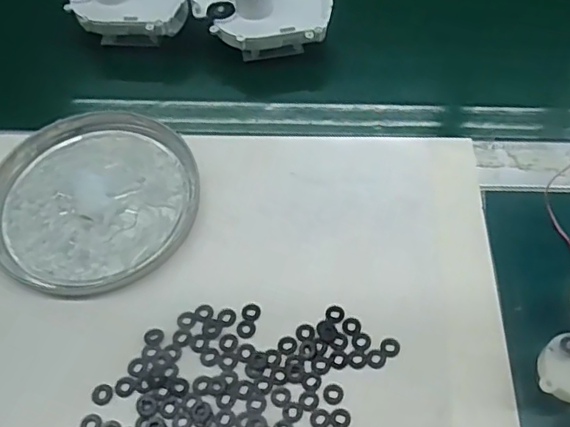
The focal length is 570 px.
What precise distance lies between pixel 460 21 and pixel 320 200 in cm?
72.8

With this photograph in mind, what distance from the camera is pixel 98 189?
1.219ft

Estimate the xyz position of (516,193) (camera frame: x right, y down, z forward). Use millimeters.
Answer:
(149, -13, 355)

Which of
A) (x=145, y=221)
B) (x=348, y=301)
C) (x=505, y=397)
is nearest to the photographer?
(x=505, y=397)

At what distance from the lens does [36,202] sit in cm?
37.6

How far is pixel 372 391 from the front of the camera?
0.972 ft

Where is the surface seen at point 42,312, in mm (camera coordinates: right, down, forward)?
(-134, 56, 325)

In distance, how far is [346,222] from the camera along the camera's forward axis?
1.153ft

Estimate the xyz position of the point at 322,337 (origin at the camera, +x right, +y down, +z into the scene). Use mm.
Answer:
(21, 69, 313)

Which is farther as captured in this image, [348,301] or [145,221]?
[145,221]

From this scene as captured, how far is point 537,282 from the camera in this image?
1.057 feet

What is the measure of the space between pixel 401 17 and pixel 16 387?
833 millimetres

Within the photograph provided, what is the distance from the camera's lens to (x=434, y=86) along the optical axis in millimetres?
1001

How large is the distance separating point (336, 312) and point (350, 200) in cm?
7.6

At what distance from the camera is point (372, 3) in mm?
922

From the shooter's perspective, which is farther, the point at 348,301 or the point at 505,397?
the point at 348,301

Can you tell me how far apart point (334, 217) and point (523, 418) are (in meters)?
0.154

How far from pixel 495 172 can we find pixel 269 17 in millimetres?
198

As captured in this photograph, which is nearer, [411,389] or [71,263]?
[411,389]

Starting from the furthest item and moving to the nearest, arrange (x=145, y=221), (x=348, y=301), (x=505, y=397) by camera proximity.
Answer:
1. (x=145, y=221)
2. (x=348, y=301)
3. (x=505, y=397)

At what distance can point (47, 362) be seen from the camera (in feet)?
1.028

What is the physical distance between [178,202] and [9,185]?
0.111 metres

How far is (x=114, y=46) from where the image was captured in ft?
1.508
